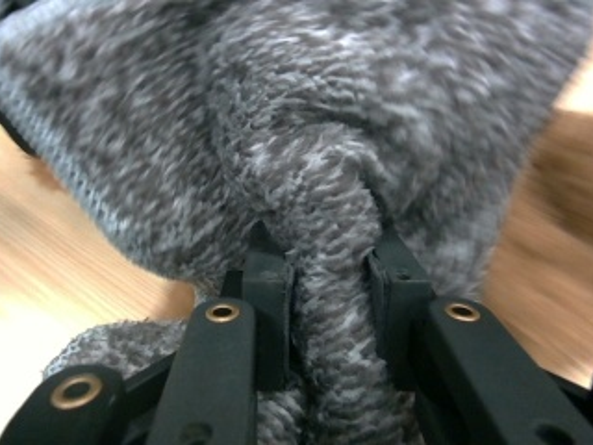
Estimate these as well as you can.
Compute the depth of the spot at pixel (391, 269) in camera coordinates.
The spot at pixel (391, 269) sits about 8.3 cm away.
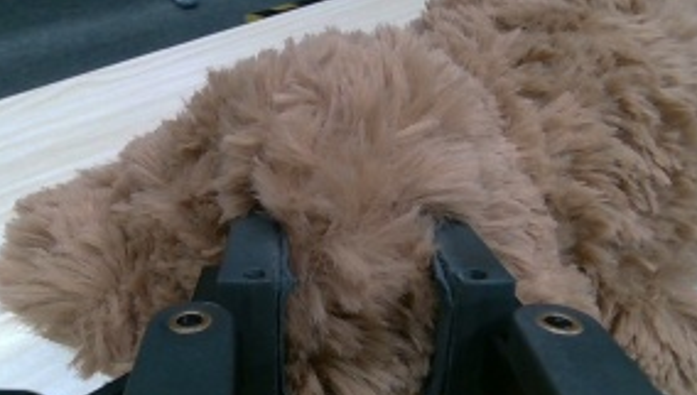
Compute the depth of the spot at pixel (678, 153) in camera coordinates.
The spot at pixel (678, 153) sits about 15.1 cm away.
